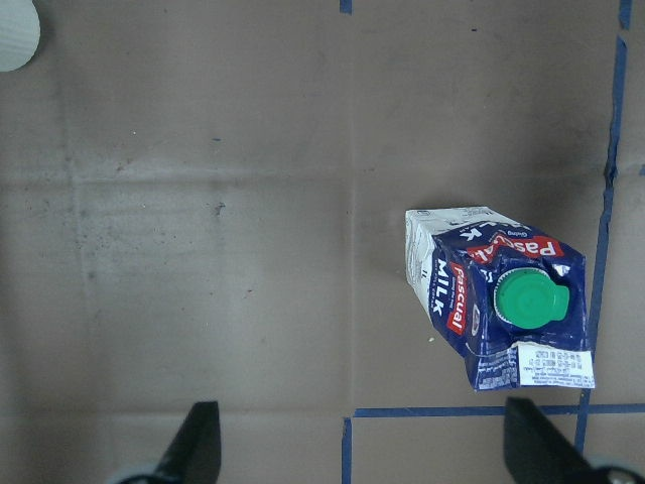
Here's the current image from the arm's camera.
**Question:** I want to know how far the spot at pixel (81,100) is from the camera.
**Answer:** Roughly 41.0 cm from the viewpoint.

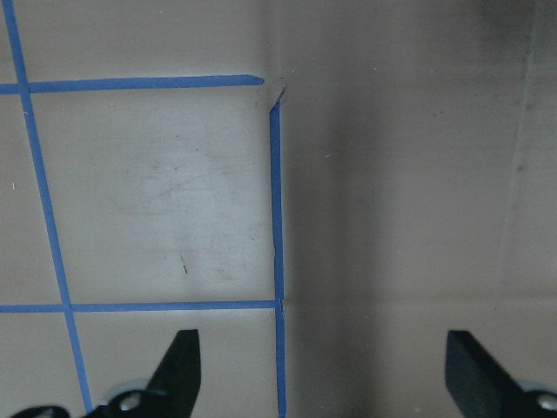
**Question:** I want to know how far the spot at pixel (424,313) is from the camera.
**Answer:** Roughly 45.6 cm from the viewpoint.

